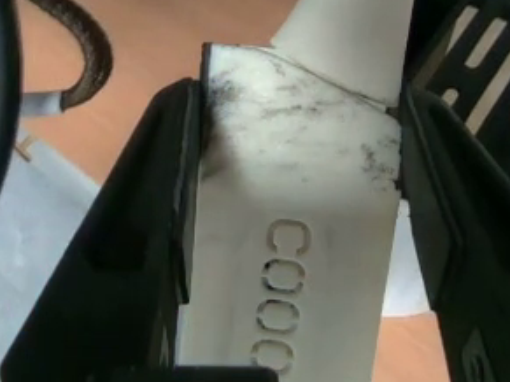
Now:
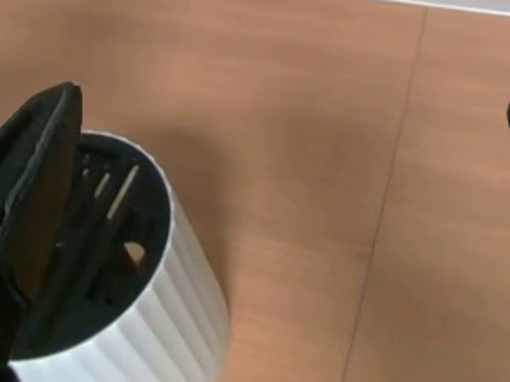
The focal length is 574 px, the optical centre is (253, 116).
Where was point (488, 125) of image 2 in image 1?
out of view
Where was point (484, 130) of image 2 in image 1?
out of view
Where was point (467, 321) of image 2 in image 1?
out of view
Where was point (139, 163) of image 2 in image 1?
out of view
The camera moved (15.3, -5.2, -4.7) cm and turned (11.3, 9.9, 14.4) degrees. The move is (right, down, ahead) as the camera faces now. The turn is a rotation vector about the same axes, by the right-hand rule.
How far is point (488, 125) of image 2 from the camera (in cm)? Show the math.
Same point in image 1: out of view, so can't triangulate
Depth by eye ≈ 54.5 cm
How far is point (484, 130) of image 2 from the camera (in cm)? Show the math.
Same point in image 1: out of view, so can't triangulate
Depth by eye ≈ 54.2 cm
